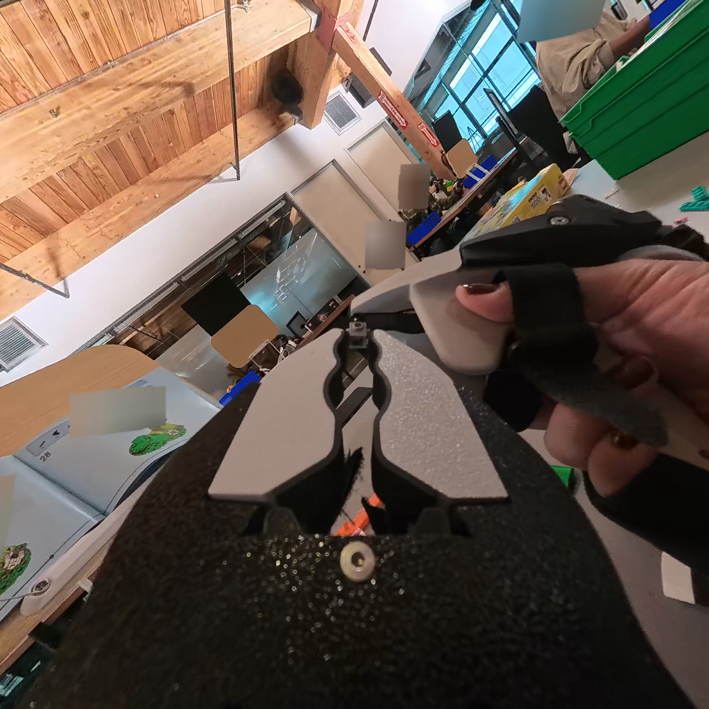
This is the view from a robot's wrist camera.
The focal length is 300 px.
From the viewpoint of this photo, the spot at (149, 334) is 3.70 meters away.
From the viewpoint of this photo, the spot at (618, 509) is 0.09 meters away.
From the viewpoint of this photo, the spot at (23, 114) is 2.16 meters away.
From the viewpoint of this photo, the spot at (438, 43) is 4.16 meters away.
